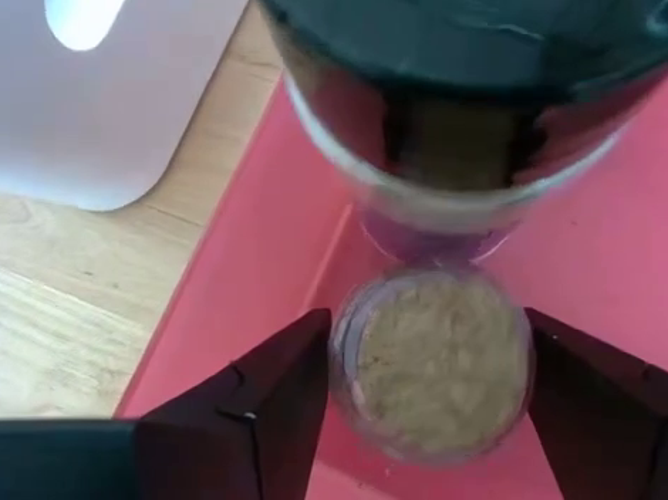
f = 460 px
width of the small jar at (434, 361) in scene (millimetres): 38
